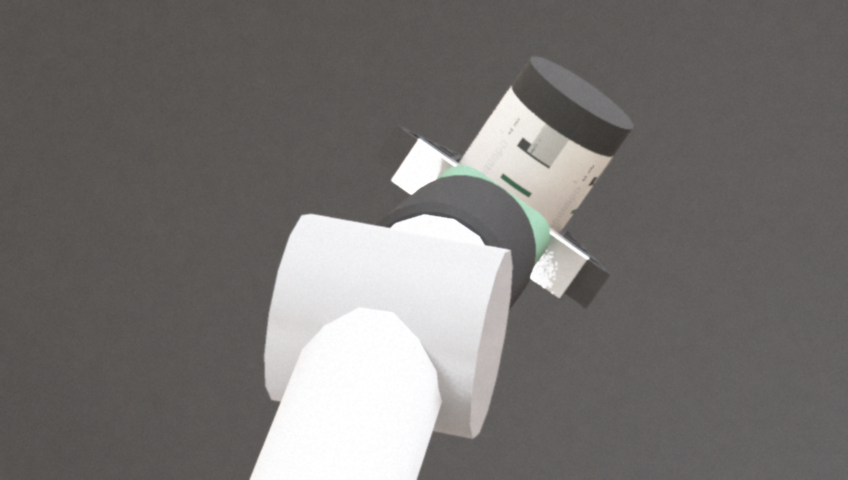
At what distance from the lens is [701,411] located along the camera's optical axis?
2.047 m

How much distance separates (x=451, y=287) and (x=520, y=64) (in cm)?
151.1

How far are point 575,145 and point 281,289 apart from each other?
258 millimetres

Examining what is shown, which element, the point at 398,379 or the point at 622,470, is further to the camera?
the point at 622,470

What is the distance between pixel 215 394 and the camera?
2071 mm

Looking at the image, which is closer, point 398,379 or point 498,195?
point 398,379

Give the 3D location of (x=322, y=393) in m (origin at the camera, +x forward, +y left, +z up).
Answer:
(0.755, 0.032, -0.049)

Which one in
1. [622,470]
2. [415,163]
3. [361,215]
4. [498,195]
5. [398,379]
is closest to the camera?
[398,379]

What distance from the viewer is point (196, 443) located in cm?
204.2

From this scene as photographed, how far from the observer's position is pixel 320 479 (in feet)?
2.380

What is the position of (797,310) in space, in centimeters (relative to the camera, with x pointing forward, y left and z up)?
(210.6, -33.3, -6.3)

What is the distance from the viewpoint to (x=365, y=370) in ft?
2.502

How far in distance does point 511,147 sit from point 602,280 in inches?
2.78

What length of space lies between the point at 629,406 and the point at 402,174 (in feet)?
3.531

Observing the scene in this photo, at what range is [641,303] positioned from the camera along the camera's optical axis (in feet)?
6.940

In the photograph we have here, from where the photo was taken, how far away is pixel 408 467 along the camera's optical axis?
2.470ft

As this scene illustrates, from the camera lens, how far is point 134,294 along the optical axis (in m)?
2.136

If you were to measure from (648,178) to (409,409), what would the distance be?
1.455 metres

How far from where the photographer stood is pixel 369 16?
2.324 metres

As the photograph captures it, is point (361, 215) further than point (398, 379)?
Yes

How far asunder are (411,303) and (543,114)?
9.79 inches

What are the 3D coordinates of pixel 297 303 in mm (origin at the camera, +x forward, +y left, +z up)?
(789, 42, -21)

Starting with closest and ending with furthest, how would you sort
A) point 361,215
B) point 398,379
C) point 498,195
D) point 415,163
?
point 398,379 → point 498,195 → point 415,163 → point 361,215
